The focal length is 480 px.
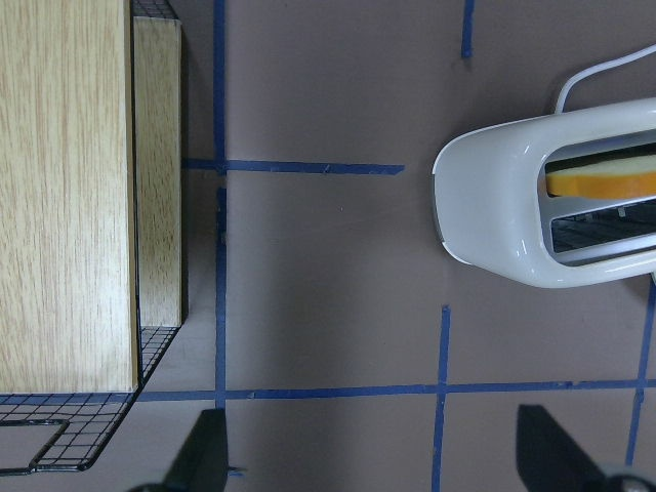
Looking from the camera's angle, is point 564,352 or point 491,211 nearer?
point 491,211

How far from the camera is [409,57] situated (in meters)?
0.468

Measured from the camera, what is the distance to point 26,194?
27.9 centimetres

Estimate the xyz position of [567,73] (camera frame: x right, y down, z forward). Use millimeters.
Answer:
(244, -180, 489)

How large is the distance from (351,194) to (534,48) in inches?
9.36

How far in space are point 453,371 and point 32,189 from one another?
1.408ft

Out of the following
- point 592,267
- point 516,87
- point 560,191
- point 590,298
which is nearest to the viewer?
point 560,191

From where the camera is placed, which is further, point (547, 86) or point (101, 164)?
point (547, 86)

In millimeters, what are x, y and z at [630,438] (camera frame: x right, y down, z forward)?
(357, 227, 563)

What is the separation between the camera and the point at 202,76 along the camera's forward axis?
0.446 metres

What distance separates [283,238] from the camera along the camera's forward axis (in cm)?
47.8

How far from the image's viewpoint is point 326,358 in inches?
19.75

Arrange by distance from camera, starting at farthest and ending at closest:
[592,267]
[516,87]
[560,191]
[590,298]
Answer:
[590,298], [516,87], [592,267], [560,191]

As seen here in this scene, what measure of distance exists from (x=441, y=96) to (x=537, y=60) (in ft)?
0.352

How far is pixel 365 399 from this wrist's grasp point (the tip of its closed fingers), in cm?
36.9

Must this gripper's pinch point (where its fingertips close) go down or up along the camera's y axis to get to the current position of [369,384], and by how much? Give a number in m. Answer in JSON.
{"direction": "down", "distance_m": 0.090}

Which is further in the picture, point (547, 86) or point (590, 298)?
point (590, 298)

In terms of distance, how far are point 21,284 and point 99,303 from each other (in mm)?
47

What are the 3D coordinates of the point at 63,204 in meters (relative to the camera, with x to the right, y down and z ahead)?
(-0.159, -0.026, 0.281)

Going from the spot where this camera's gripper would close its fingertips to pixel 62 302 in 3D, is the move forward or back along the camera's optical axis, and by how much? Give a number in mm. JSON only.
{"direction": "forward", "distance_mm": 129}

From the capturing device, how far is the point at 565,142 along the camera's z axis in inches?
13.04

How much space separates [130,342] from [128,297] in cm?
2.9

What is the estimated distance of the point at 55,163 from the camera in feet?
0.912

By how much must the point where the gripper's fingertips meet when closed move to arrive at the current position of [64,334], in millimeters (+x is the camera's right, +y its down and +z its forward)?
(-176, -4, 132)

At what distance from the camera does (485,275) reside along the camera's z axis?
0.510m

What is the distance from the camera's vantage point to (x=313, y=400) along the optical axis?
506 mm

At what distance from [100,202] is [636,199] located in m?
0.331
